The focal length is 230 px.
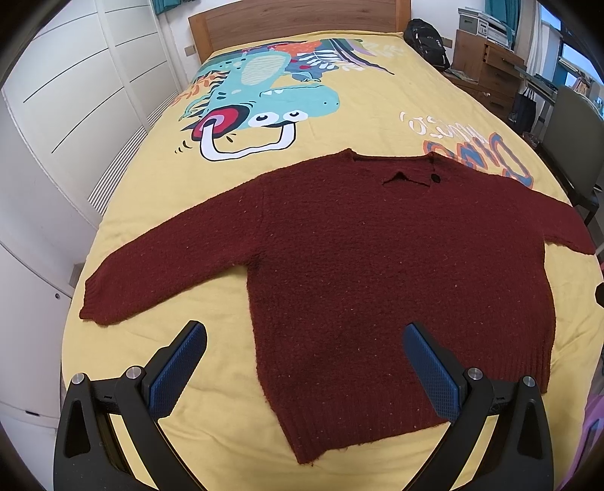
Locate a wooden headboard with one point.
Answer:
(295, 19)

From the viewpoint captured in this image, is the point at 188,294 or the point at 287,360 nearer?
the point at 287,360

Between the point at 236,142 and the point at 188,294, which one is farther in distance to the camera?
the point at 236,142

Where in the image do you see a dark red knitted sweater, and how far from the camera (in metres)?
(359, 264), 0.302 metres

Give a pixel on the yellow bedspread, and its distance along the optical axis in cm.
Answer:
(359, 113), 51.9 cm

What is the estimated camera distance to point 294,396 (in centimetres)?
22.7

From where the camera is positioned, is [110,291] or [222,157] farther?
[222,157]

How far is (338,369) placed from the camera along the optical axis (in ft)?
0.782

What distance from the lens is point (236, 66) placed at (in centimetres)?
90.7

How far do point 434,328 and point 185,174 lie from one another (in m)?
0.558

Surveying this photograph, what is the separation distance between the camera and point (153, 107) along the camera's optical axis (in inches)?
40.94

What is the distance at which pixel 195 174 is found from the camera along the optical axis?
1.485 feet

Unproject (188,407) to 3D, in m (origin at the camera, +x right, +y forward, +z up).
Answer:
(-0.156, 0.233, -0.205)

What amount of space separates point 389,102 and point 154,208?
0.695m

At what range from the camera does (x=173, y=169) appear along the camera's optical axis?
483mm

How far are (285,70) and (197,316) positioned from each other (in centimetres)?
105.2

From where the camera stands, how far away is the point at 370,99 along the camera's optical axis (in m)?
0.567

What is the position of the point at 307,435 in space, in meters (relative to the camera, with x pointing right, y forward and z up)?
(0.004, 0.202, -0.202)

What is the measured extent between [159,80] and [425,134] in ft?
5.637

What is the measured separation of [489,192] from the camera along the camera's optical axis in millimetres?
336
